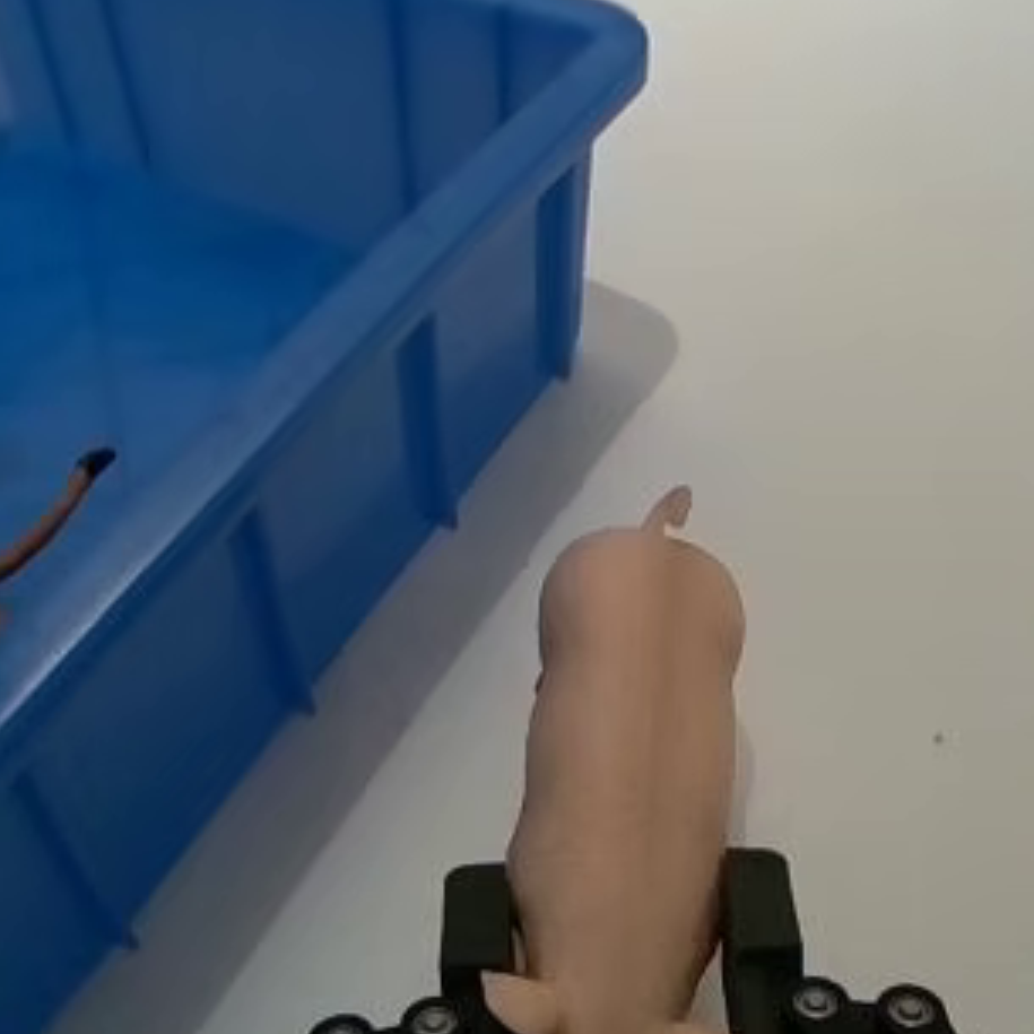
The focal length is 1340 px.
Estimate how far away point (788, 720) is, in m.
0.233
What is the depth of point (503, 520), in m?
0.259
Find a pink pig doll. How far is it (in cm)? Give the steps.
Position in the image: (628, 737)
Edges: (514, 833), (731, 835)
Span in pixels = √((731 - 514)² + (835 - 833)²) = 217 px
Physical span ≈ 2.8 cm
Depth = focal length × physical span / span in pixels = 1340 × 2.8 / 217 = 17.3 cm
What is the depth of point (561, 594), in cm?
18.3
